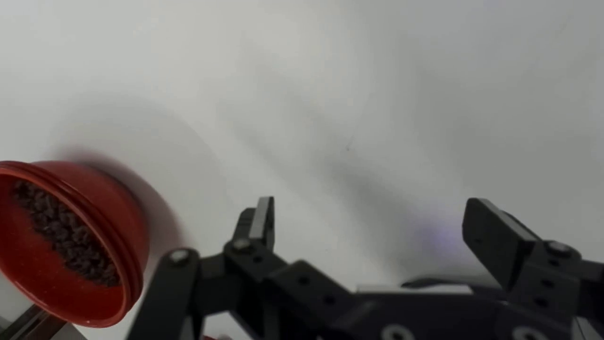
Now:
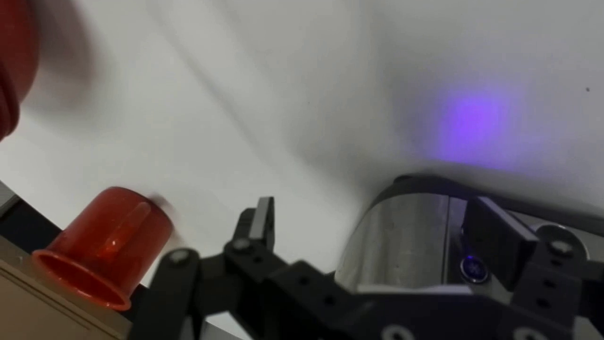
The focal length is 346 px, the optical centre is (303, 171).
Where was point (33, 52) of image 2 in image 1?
[148, 248]
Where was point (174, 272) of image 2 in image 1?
on the gripper
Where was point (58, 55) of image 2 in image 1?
[159, 244]
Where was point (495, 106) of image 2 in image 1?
[441, 232]
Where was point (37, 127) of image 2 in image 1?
hidden
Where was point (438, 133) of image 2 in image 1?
[415, 254]
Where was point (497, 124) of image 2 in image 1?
[448, 243]
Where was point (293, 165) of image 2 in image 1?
hidden
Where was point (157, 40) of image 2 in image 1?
[225, 227]
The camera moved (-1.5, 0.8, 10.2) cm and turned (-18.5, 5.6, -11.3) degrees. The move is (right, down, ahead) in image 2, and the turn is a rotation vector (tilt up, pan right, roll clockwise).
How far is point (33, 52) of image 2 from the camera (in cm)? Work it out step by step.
In image 1: (148, 248)
Lens distortion: small
With the camera's turn undone = (148, 248) rotated by (18.5, -5.6, 11.3) degrees = (105, 100)
Parallax in x = 105 - 33 = 72 px
Pixels from centre = 105 - 303 = -198 px
Depth = (focal length * move right - pixels from centre * move ahead) / parallax = (346 * (-1.5) - (-198) * 10.2) / 72 = (-519 - (-2019.6)) / 72 = 1500.6 / 72 = 20.8 cm
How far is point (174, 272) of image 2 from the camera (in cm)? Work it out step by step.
In image 1: it moves with the camera, so can't triangulate
Depth by eye: about 10.1 cm
